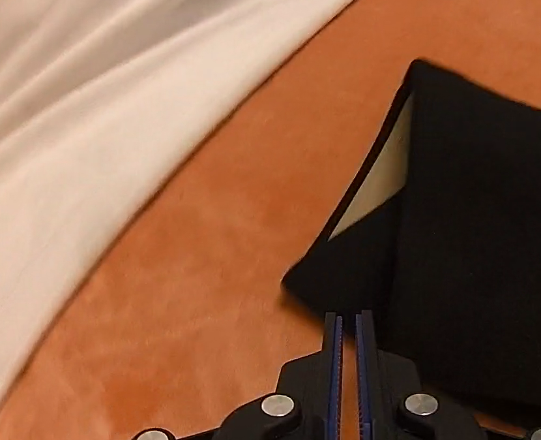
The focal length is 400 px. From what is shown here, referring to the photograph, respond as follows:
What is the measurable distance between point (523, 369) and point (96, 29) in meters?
0.34

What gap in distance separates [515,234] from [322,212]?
9.1cm

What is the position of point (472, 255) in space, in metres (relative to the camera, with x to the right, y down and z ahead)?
(0.078, 0.014, 0.143)

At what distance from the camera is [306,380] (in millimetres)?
85

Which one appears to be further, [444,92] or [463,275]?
[444,92]

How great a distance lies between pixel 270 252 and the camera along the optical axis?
0.613 ft

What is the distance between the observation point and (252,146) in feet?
0.76

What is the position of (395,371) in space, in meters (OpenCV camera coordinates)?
(0.027, 0.034, 0.083)

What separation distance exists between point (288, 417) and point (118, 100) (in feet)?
0.83

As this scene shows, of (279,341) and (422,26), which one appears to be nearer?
(279,341)

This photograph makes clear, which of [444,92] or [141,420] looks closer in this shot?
[141,420]

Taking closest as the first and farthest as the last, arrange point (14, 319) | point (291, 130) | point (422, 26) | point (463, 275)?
point (463, 275), point (14, 319), point (291, 130), point (422, 26)

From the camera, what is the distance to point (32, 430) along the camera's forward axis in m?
0.15

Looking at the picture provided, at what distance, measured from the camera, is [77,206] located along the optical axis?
0.715 ft

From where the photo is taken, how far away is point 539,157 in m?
0.16

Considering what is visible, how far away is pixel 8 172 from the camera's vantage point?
23.8 centimetres

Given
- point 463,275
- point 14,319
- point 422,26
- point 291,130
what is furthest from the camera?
point 422,26

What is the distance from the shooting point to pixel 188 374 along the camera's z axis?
0.16 meters

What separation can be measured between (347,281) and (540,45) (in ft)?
0.90

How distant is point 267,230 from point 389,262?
6.2 cm

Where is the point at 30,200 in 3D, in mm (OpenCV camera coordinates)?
(-154, -12, 225)

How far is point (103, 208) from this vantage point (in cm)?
21.5

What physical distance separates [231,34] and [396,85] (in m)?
0.13
